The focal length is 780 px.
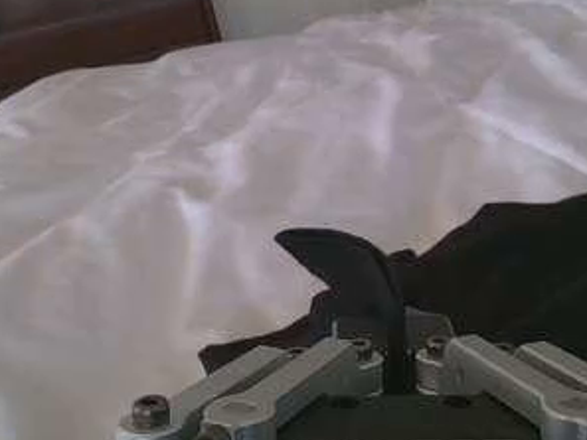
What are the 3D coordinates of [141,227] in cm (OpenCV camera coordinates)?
(-10.2, 0.4, 53.7)

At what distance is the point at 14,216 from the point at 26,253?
0.442 ft

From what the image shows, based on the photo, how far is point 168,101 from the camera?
39.11 inches

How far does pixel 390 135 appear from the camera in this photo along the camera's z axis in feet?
1.988

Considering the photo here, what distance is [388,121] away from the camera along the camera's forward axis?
2.071 feet

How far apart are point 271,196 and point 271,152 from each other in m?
0.095

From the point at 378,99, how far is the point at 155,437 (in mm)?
602

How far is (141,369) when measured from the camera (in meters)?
0.377

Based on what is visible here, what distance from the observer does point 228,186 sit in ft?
1.906

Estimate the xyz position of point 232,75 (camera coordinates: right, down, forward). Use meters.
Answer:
(-0.079, -0.191, 1.021)

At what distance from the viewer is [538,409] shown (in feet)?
0.440

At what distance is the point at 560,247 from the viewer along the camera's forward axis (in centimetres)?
36.8

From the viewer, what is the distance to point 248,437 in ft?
0.425

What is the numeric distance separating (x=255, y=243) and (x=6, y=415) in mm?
184

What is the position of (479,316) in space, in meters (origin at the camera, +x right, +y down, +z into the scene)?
(0.079, 0.040, 0.329)

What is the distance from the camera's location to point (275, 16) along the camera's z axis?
3.383m
